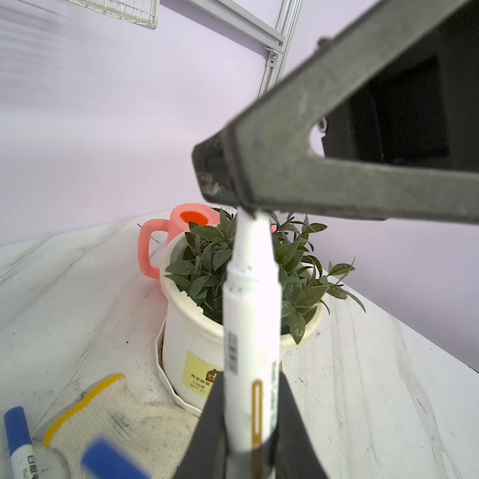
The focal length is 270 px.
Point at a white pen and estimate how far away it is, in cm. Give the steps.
Pixel: (250, 288)
Opposite edges: (224, 343), (279, 343)
Size in pixels = 279 − 224 = 55 px
True size ≈ 1.2 cm
Depth = focal length × true size / size in pixels = 270 × 1.2 / 55 = 5.9 cm
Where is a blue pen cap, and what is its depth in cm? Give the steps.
Pixel: (16, 424)
Opposite edges: (12, 408), (20, 446)
Size in pixels = √((20 − 12)² + (446 − 408)²) = 39 px
True size ≈ 3.1 cm
Depth = focal length × true size / size in pixels = 270 × 3.1 / 39 = 21.5 cm
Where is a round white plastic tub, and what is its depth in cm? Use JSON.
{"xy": [191, 351], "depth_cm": 24.6}
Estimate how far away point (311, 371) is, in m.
0.381
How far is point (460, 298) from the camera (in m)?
0.538
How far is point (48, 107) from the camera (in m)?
0.353
